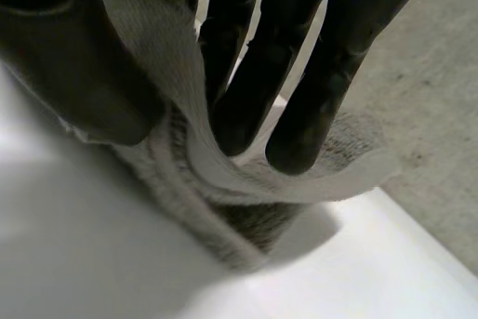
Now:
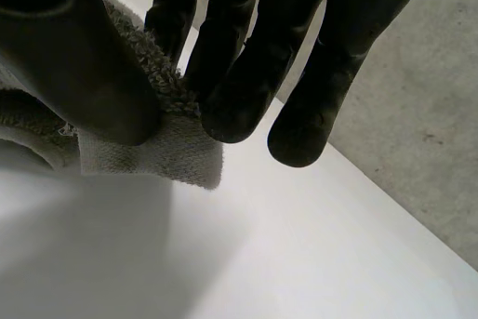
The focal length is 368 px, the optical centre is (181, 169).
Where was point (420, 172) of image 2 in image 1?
out of view
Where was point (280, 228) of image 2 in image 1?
out of view
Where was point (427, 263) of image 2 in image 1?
out of view
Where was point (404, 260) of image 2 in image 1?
out of view
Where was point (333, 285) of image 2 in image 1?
out of view
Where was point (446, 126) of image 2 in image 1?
out of view
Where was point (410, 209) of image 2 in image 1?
out of view
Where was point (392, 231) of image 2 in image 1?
out of view
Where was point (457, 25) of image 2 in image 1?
out of view
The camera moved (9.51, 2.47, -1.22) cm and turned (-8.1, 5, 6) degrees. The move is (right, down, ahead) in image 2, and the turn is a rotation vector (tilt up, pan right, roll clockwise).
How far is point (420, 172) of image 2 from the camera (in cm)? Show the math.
Same point in image 1: out of view, so can't triangulate
Estimated depth ≈ 57.3 cm
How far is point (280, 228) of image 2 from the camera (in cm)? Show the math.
Same point in image 1: out of view, so can't triangulate
Estimated depth ≈ 29.4 cm
